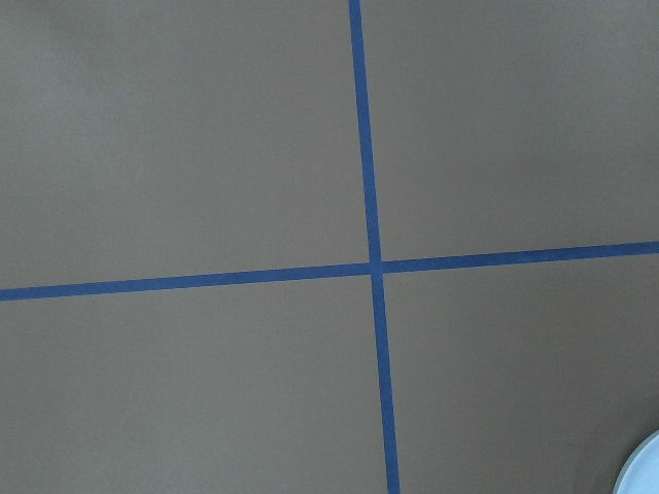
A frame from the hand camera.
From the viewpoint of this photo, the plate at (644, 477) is 0.370 m away.
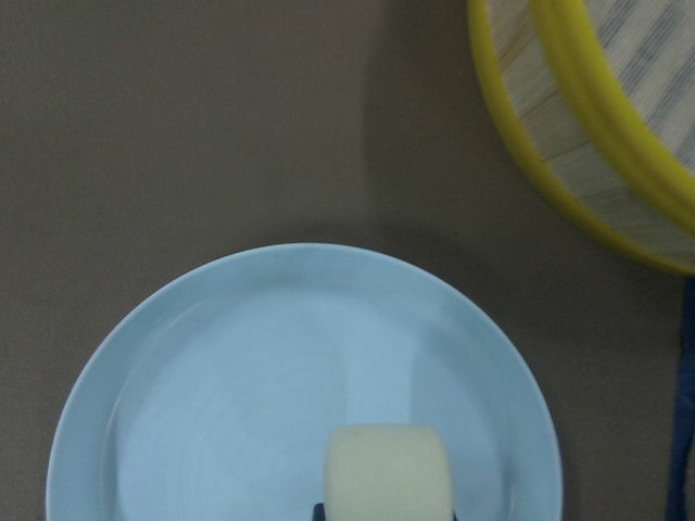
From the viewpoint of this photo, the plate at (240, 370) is 0.197 m away.
